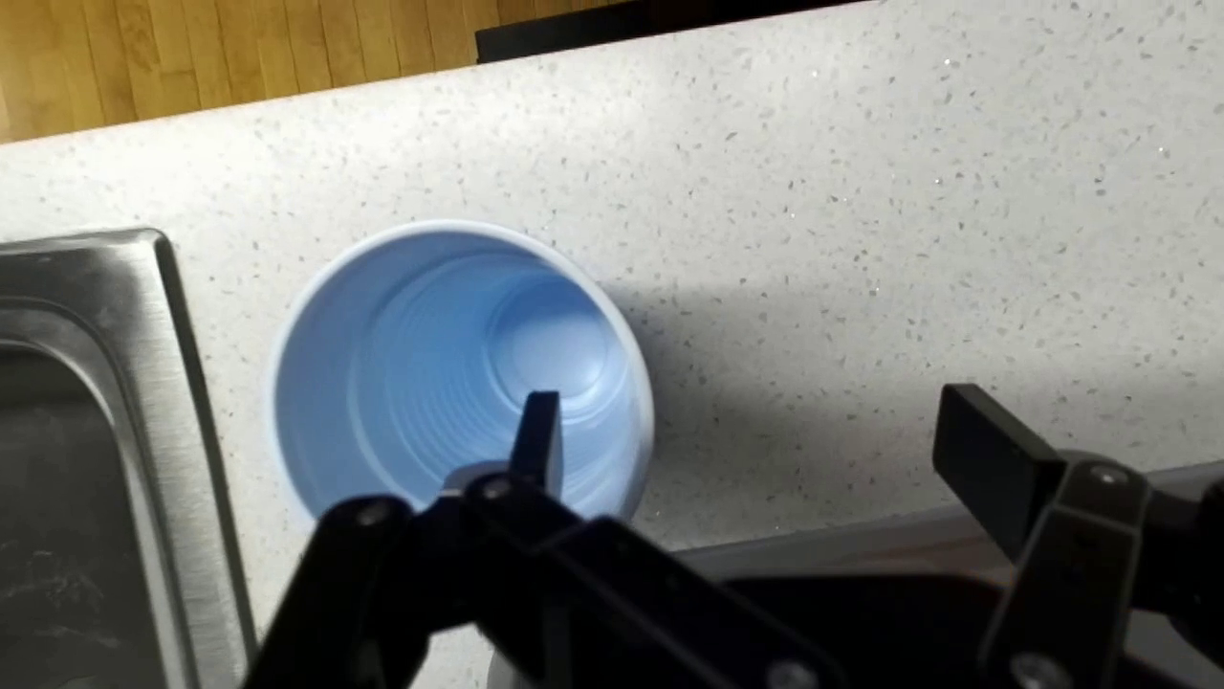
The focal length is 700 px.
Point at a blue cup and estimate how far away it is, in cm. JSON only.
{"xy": [452, 319], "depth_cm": 23.5}
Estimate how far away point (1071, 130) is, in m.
0.249
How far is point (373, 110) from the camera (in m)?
0.272
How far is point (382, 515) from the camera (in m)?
0.105
